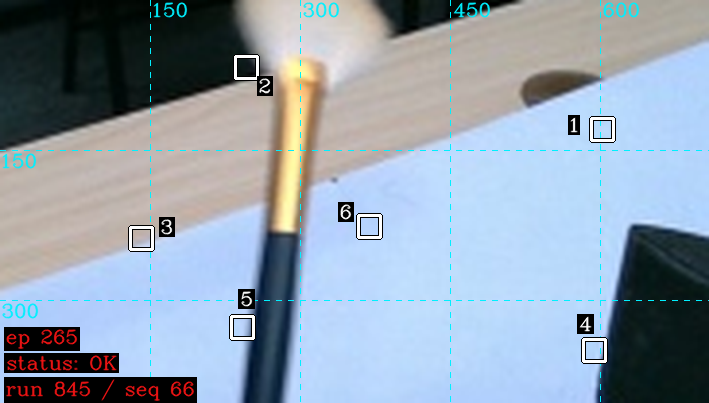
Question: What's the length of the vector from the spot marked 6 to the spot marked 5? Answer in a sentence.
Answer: Going straight from the spot marked 6 to the spot marked 5 covers 0.066 meters.

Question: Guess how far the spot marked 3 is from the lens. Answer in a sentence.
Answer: The range from the camera to the spot marked 3 is 0.305 meters.

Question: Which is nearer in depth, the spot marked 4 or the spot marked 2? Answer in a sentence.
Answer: Measured from the camera, the closer of the spot marked 4 and the spot marked 2 is the spot marked 4.

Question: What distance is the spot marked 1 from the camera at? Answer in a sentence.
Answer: The spot marked 1 has a depth from the camera of 0.363 meters.

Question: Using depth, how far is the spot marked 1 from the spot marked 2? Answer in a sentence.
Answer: Going straight from the spot marked 1 to the spot marked 2 covers 1.274 meters.

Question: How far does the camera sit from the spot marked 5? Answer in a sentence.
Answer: The spot marked 5 appears at a camera distance of 0.259 meters.

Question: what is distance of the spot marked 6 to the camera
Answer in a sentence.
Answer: In camera coordinates, the spot marked 6 has a depth of 0.303 meters.

